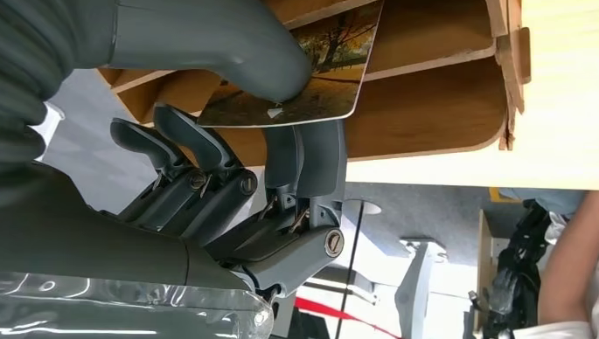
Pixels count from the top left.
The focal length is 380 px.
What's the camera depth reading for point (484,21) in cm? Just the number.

10.9

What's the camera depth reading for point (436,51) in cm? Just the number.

11.2

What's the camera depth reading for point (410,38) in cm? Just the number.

12.2

